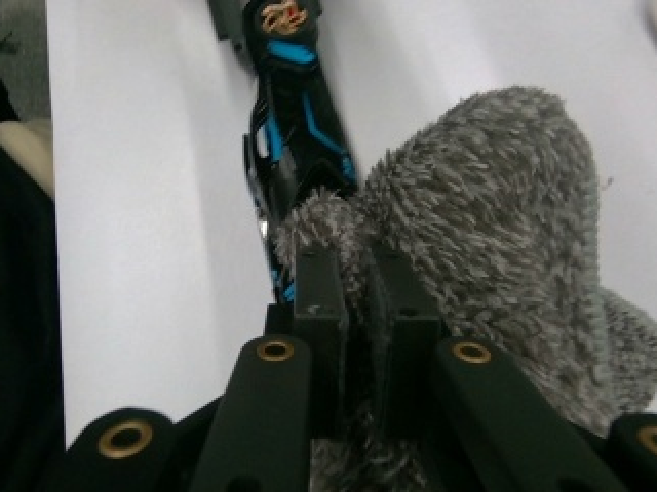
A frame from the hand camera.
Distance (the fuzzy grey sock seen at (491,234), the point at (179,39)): 21.5cm
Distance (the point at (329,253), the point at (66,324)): 14.4cm
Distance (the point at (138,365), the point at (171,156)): 10.1cm
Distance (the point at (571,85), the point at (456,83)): 5.9cm
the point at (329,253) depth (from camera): 9.8cm
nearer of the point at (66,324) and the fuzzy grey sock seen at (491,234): The fuzzy grey sock seen at (491,234)
